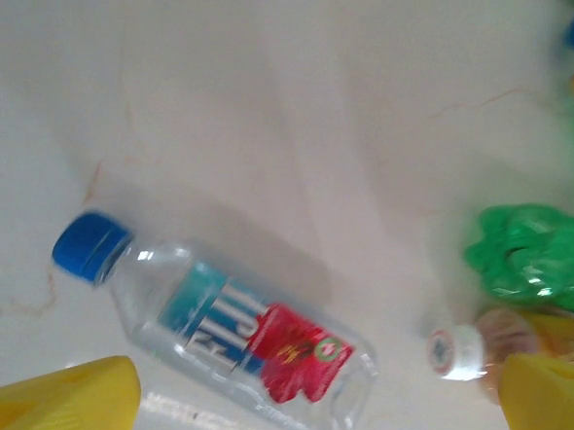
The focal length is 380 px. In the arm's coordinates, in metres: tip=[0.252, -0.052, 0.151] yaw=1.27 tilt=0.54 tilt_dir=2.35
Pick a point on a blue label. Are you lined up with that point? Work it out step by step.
Blue label: at (212, 310)
Spot straight below the gripper: (267, 314)
Gap right in the image ≈ -0.024 m
Gap up in the image ≈ 0.004 m
Image right, in the arm's axes = (cos(yaw), sin(yaw)) = (cos(1.27), sin(1.27)) = (0.296, 0.955)
Image up, in the arm's axes = (-sin(yaw), cos(yaw)) = (-0.955, 0.296)
Move = gap right · image right + gap up · image up = -0.024 · (0.296, 0.955) + 0.004 · (-0.955, 0.296) = (-0.011, -0.022) m
Target = tip + move = (0.252, -0.052) + (-0.011, -0.022) = (0.241, -0.074) m
Distance to move = √((-0.011)² + (-0.022)²) = 0.025 m
Lined up (within 0.02 m)? 0.025 ≥ 0.02, so no
